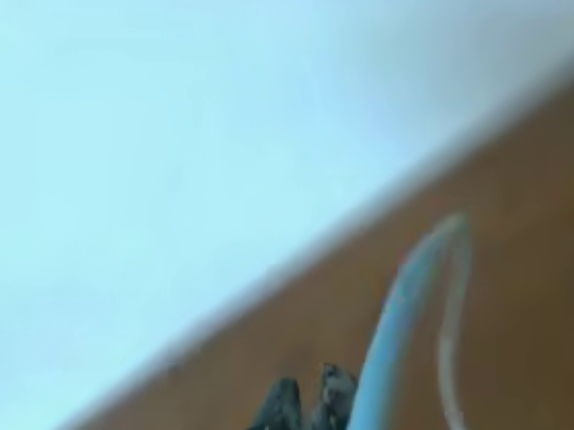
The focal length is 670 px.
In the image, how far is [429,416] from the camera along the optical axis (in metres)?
0.431

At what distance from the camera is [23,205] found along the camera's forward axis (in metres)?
0.406

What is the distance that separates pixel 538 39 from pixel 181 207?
0.263m

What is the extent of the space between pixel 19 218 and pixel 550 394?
0.339 metres

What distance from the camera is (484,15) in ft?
1.337

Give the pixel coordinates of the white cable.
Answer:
(392,340)

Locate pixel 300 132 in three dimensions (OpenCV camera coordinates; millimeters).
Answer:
(9, -54, 432)

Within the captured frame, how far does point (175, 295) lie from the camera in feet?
1.695

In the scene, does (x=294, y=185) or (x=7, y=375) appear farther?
(x=7, y=375)

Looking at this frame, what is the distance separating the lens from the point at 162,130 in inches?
15.67

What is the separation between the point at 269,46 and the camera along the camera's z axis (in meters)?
0.377

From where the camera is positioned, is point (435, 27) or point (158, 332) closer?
point (435, 27)

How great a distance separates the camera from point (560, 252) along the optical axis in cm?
42.3

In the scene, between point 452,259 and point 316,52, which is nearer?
point 316,52

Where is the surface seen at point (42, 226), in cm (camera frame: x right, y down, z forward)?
(-15.5, 0.7, 42.3)

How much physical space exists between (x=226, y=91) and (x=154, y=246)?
0.445 ft

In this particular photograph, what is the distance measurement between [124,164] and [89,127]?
35 millimetres

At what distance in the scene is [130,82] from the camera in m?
0.368
